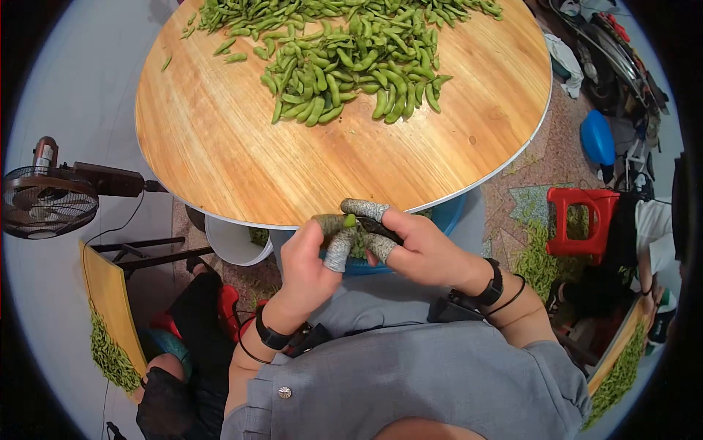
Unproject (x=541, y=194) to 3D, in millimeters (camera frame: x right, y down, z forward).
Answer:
(1146, -96, 957)

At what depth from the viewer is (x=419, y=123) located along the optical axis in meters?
0.29

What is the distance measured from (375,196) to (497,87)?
11.31 inches

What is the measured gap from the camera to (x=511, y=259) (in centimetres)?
97.5

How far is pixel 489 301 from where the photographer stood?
8.84 inches

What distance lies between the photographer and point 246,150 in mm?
310

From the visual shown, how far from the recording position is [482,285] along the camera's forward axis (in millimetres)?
211

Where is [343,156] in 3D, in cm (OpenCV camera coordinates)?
(-0.6, -7.3, 29.6)

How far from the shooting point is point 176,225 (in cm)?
118.7

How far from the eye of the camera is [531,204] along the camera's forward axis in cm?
96.3

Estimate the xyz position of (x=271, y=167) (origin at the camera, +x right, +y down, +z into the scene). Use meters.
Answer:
(-0.109, -0.061, 0.306)

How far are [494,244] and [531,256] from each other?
285mm

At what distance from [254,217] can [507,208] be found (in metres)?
1.21

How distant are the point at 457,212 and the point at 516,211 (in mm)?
911

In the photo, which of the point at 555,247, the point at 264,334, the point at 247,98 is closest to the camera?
the point at 264,334

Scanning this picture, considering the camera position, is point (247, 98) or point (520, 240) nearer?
point (247, 98)

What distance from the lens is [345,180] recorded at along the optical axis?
29.7 cm

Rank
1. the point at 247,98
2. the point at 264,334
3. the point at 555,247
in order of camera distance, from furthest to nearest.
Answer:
the point at 555,247 > the point at 247,98 > the point at 264,334

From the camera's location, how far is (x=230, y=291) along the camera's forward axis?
1090mm

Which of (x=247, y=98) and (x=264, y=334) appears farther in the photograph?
(x=247, y=98)

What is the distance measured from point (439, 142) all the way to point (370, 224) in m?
0.16

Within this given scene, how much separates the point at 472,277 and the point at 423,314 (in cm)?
10.8

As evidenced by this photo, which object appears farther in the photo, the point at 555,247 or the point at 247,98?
the point at 555,247
